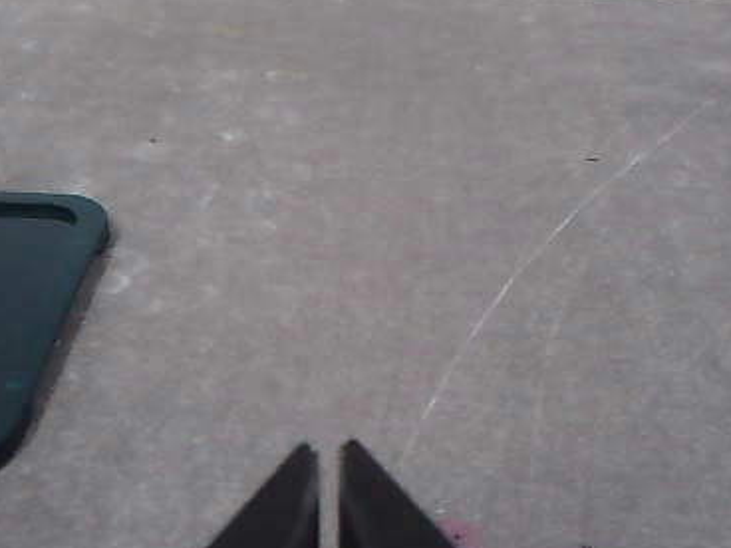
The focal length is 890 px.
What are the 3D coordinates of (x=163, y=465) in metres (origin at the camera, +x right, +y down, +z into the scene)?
(-0.062, 0.059, 0.272)

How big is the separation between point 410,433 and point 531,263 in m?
0.12

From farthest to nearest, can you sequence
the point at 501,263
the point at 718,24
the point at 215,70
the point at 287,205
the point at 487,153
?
the point at 718,24
the point at 215,70
the point at 487,153
the point at 287,205
the point at 501,263

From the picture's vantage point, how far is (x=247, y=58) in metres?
0.55

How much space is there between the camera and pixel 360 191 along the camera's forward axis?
0.42m

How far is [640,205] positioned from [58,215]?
263 mm

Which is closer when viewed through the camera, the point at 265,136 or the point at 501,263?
the point at 501,263

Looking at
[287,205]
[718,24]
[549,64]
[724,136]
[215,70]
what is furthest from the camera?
[718,24]

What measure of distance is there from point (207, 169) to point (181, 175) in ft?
0.04

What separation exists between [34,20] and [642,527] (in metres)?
0.49

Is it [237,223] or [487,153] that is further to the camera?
[487,153]

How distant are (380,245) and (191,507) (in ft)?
0.51

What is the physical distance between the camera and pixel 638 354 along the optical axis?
333 mm

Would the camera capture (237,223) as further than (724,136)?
No

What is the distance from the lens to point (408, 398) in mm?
305

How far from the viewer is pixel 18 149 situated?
1.411 feet

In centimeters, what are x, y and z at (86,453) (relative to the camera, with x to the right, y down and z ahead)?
(-8.6, 5.5, 27.4)

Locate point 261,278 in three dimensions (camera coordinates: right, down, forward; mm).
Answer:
(-42, 2, 355)

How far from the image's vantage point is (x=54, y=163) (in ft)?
1.38

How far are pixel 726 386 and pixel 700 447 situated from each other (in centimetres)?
3.6

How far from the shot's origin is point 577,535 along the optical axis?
262 mm

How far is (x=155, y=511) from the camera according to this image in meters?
0.26

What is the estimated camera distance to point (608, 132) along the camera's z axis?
0.49 m
